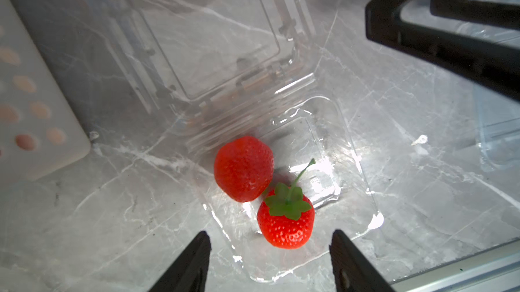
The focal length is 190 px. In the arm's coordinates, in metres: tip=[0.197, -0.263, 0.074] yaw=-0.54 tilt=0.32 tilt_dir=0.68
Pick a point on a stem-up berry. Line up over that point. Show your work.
Stem-up berry: pixel (285, 222)
Spot straight below the gripper: (267, 204)
Gap right in the picture ≈ 0.011 m
Gap up in the picture ≈ -0.009 m
Picture right, in the arm's axes = (cos(yaw), sin(yaw)) = (cos(-0.54), sin(-0.54)) = (0.858, -0.514)
Picture up, in the arm's axes = (-sin(yaw), cos(yaw)) = (0.514, 0.858)
Move = gap right × picture right + gap up × picture up = 0.011 × (0.858, -0.514) + (-0.009) × (0.514, 0.858) = (0.005, -0.013) m
Goal = tip + move = (0.197, -0.263) + (0.005, -0.013) = (0.202, -0.276) m
Distance to move = √(0.005² + (-0.013)²) = 0.014 m
Lined up before the move (within 0.02 m)? 0.014 < 0.02, so yes
